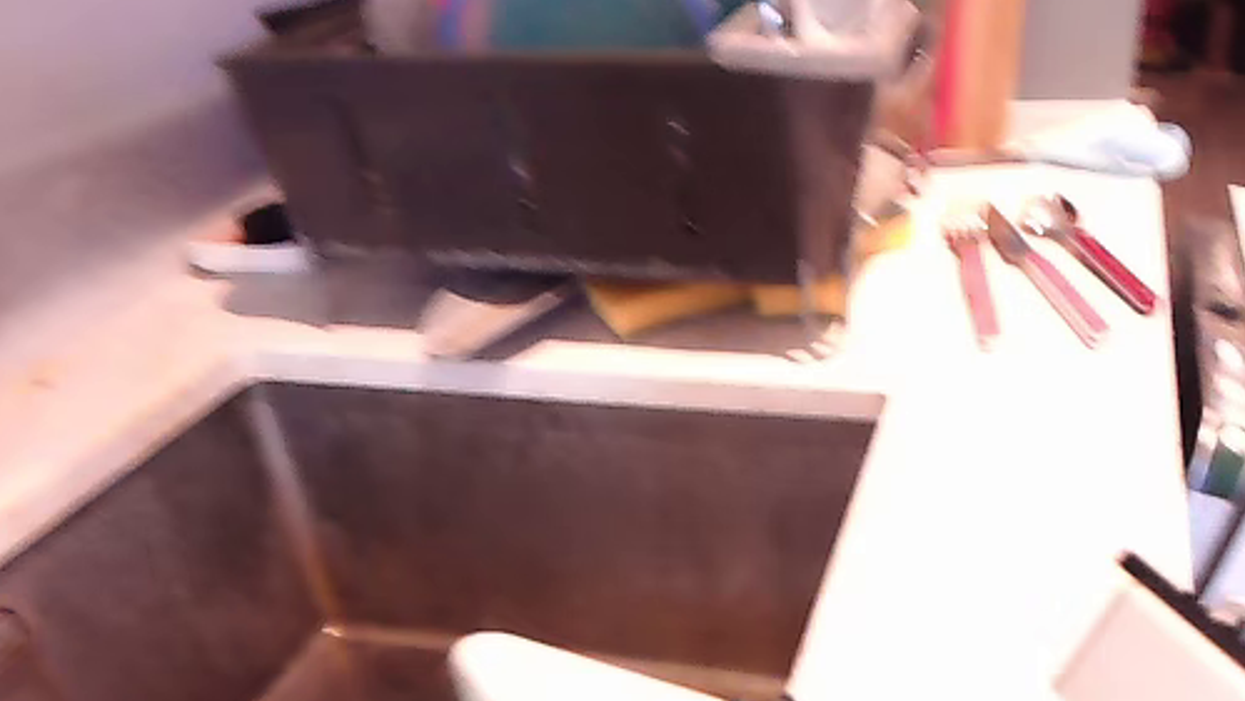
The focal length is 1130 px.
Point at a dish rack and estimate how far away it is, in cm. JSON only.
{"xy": [560, 138], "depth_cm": 54.4}
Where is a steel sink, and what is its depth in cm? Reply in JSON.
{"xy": [135, 627], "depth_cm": 58.8}
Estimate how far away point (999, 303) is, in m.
0.64
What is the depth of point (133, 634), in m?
0.59
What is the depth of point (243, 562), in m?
0.65
